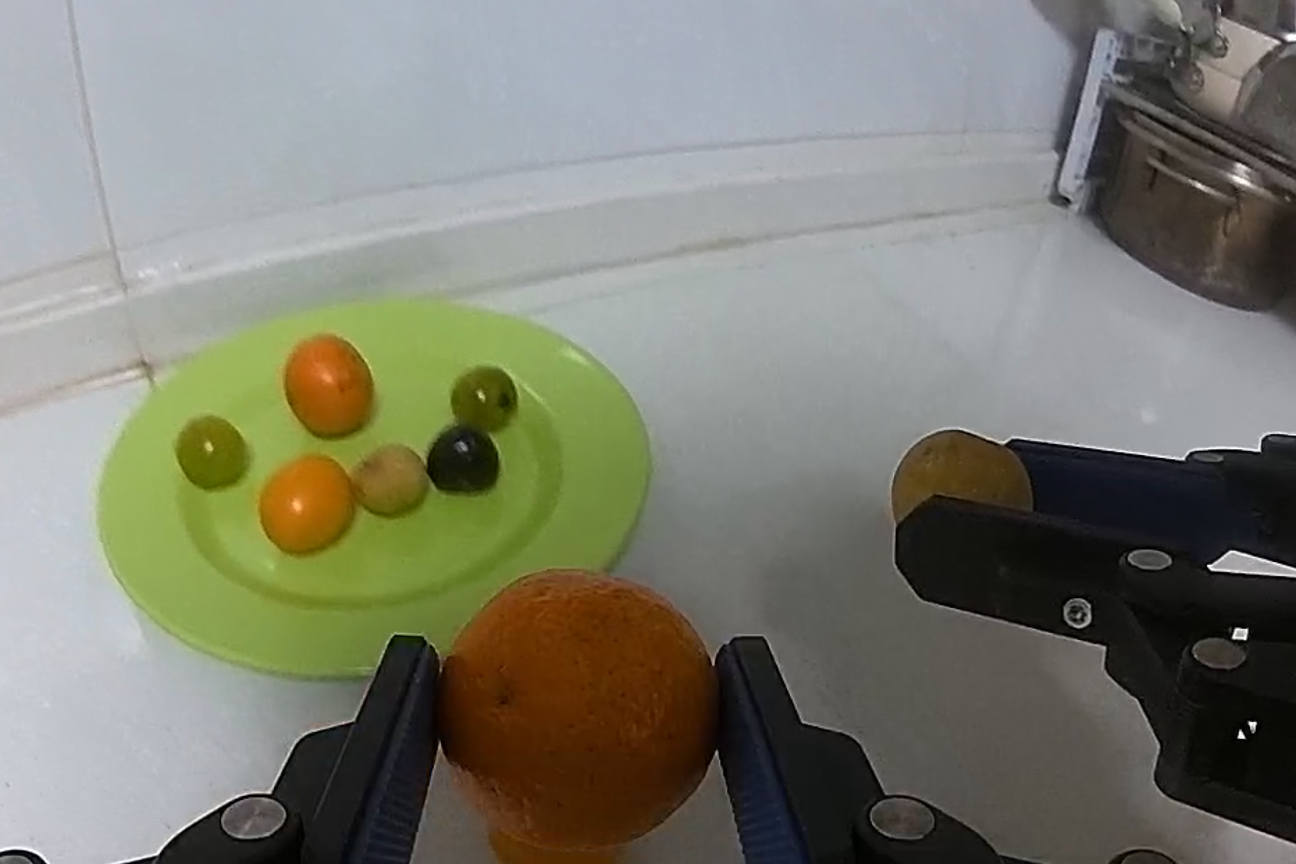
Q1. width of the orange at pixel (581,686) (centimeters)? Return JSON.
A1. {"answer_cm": 3.8}

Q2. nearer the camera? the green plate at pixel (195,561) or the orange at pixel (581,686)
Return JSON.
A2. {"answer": "orange"}

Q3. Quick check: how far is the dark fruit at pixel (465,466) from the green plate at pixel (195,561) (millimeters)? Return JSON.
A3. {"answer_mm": 107}

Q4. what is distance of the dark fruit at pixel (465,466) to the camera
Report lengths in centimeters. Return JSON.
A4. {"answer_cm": 32.1}

